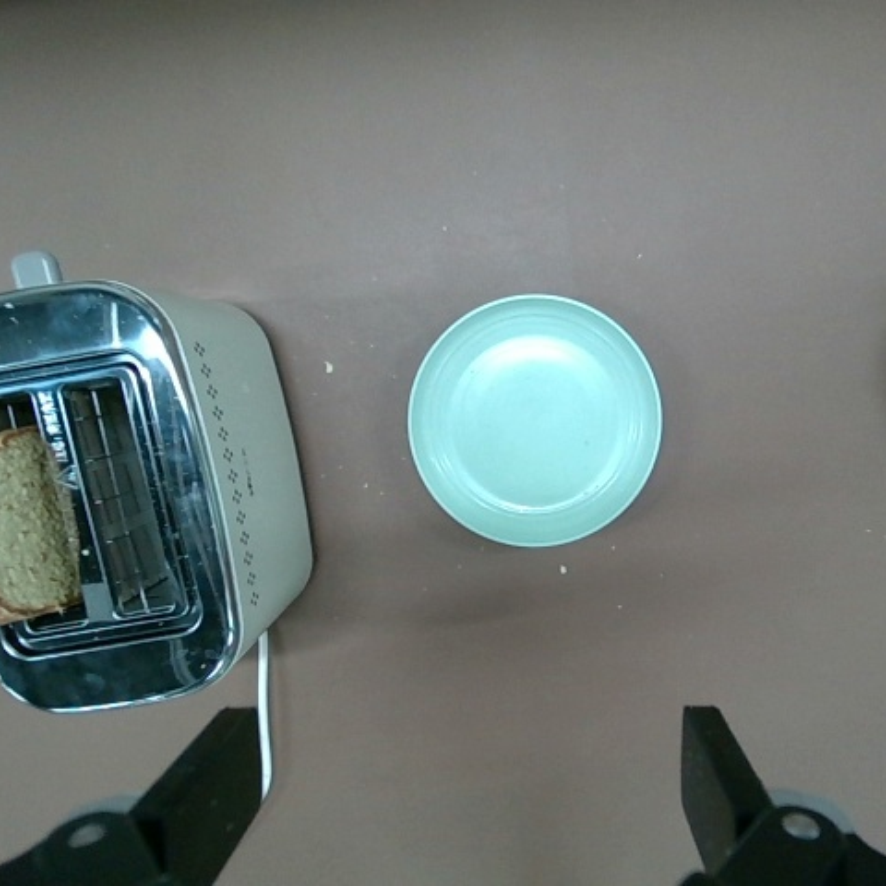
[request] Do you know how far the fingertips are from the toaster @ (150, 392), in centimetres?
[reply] 32.0 cm.
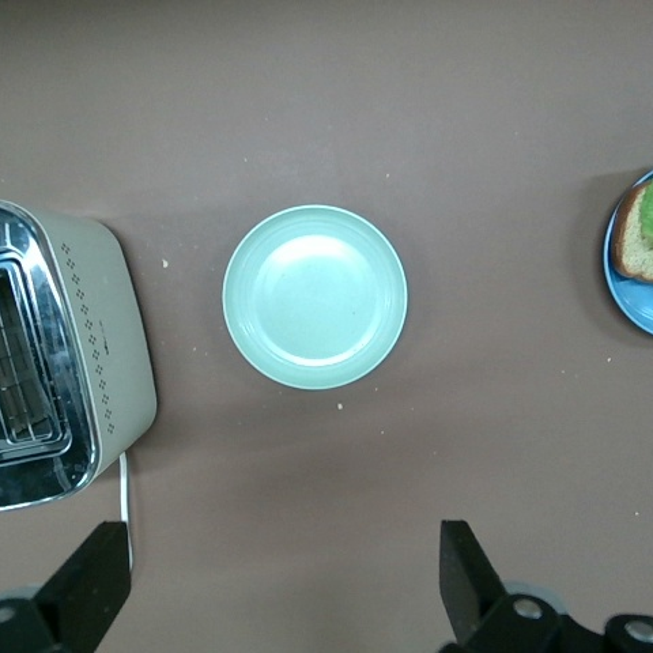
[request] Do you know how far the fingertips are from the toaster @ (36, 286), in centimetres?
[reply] 33.7 cm.
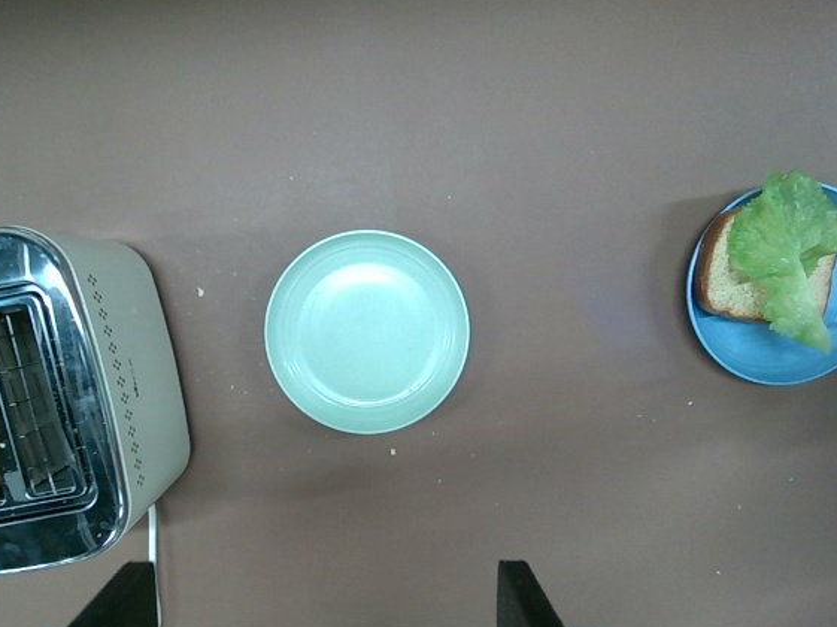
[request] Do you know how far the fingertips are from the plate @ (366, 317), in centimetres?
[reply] 42.6 cm.
